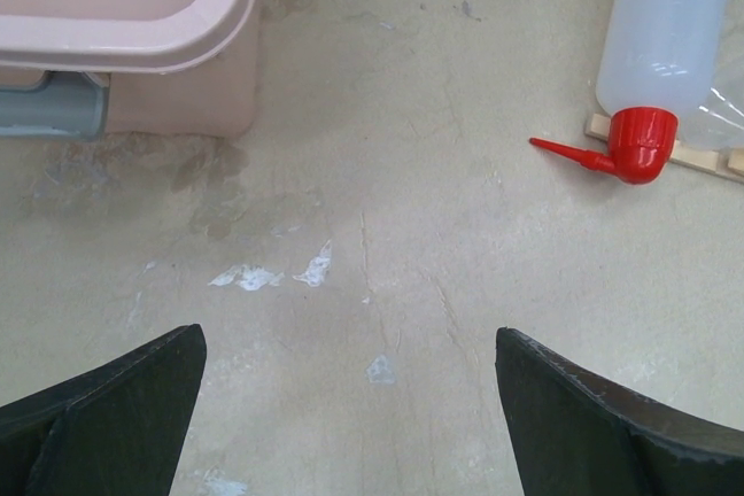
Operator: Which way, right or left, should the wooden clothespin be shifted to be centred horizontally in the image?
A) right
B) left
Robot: B
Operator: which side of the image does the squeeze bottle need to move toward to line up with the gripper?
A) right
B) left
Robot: B
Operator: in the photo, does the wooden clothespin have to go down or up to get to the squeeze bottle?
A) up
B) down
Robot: A
